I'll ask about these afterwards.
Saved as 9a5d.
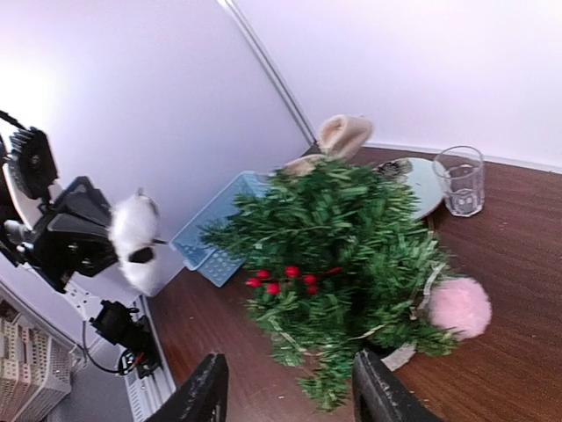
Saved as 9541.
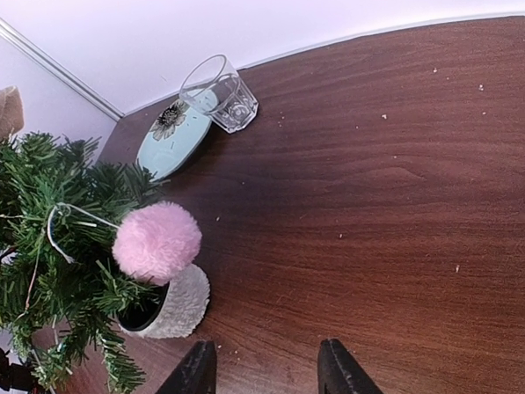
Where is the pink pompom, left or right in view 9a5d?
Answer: Right.
